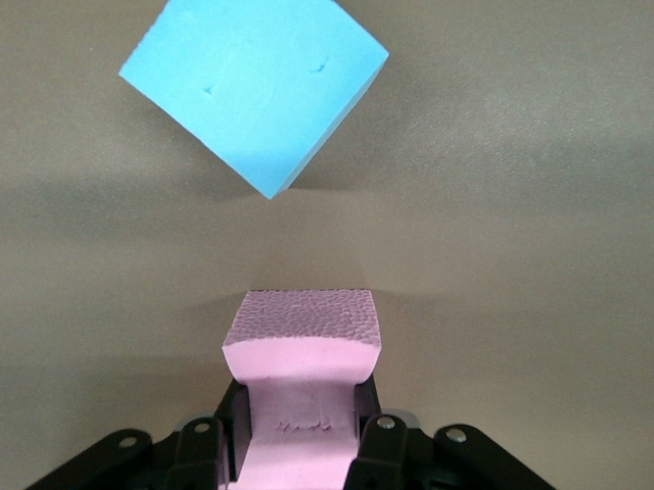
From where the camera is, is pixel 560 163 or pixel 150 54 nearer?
pixel 150 54

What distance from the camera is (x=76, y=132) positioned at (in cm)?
18.1

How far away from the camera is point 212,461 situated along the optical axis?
9.4cm

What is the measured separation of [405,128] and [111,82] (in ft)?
0.44

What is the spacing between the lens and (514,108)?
0.593 feet

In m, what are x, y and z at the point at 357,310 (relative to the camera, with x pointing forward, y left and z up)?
(0.168, -0.012, -0.027)

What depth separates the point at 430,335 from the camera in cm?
20.2

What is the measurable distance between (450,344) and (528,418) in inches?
2.47

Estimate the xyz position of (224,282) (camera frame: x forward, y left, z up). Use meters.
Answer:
(0.195, 0.052, -0.018)

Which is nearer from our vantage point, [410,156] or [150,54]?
[150,54]

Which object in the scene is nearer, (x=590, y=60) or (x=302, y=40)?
(x=302, y=40)

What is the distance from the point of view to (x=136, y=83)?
4.81 inches

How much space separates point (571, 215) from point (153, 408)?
235 mm

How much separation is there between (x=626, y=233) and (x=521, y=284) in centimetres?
5.6

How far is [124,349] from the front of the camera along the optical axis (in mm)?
202

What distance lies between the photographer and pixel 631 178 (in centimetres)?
18.7

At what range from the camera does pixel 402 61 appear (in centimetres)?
17.7
